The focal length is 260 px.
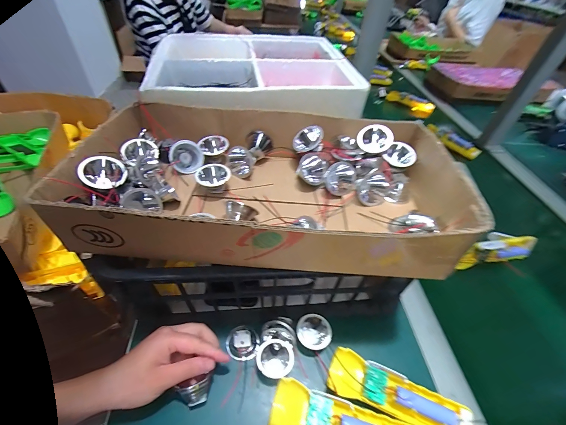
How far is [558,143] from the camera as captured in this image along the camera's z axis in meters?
0.768

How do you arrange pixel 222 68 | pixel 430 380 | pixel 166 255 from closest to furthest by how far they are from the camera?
pixel 166 255
pixel 430 380
pixel 222 68

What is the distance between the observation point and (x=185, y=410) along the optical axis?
304 millimetres

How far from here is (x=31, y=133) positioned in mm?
582

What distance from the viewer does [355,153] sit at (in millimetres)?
374

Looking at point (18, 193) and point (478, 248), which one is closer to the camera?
point (478, 248)

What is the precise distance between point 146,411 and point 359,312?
29.7 centimetres

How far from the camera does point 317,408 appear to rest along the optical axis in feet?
0.961

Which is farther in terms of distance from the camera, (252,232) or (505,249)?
(505,249)

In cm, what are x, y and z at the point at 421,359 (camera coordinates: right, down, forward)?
(19.2, 20.4, 36.1)

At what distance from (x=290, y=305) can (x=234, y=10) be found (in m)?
1.728

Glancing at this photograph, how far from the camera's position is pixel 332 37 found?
1629 millimetres

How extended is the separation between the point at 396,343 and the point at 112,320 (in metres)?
0.553

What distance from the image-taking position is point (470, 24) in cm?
137.7

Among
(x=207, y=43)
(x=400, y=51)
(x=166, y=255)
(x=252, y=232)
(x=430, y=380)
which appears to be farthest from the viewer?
(x=400, y=51)

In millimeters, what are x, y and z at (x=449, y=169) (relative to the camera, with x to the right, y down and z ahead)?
(195, -51, 304)

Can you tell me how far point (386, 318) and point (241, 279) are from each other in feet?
0.765

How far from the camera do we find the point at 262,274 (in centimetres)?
28.6

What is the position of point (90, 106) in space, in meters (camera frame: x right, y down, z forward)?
(-0.521, -0.286, 0.706)

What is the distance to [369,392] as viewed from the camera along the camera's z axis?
0.309 meters

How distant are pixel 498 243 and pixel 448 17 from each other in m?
1.585

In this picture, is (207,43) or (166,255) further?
(207,43)

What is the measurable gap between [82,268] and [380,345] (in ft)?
1.673
